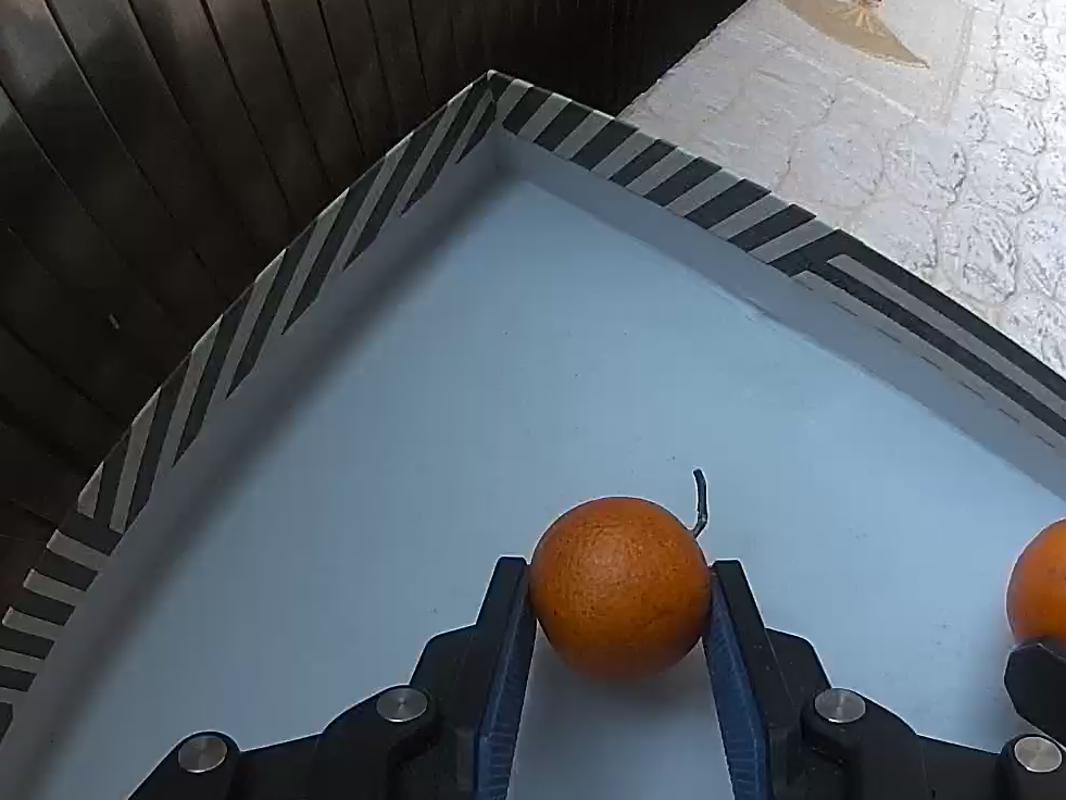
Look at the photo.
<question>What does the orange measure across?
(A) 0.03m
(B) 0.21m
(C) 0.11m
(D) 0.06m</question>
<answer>A</answer>
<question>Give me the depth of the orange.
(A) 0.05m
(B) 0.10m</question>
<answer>B</answer>
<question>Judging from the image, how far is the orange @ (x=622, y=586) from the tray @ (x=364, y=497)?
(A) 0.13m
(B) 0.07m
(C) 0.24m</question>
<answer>B</answer>
